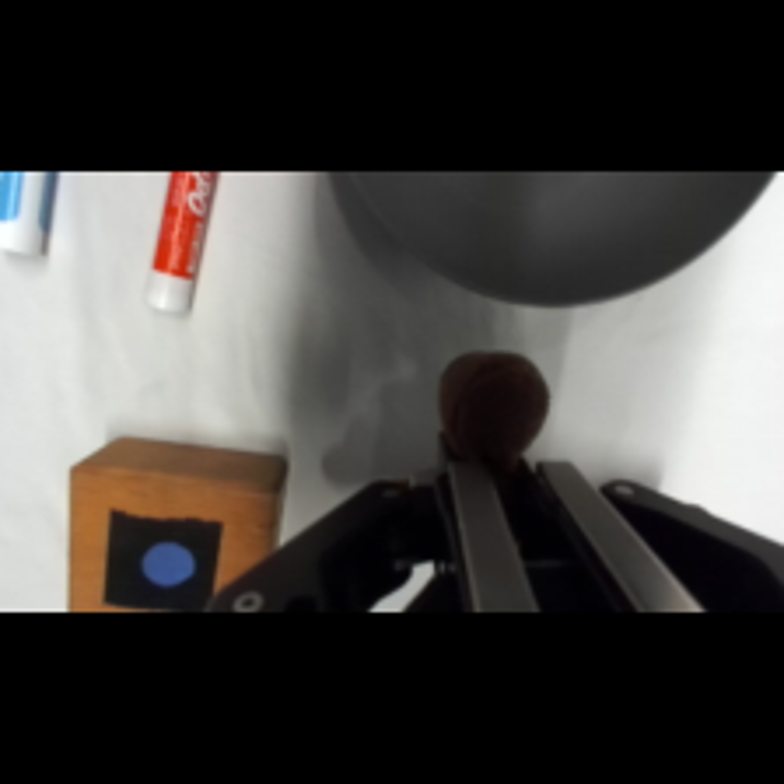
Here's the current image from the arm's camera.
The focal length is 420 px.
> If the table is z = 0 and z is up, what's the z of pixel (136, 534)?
Around 4 cm
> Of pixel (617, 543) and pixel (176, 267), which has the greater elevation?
Pixel (617, 543)
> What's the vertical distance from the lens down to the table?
Around 22 cm
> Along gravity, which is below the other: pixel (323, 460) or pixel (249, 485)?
Pixel (323, 460)
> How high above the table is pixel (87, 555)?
Around 3 cm
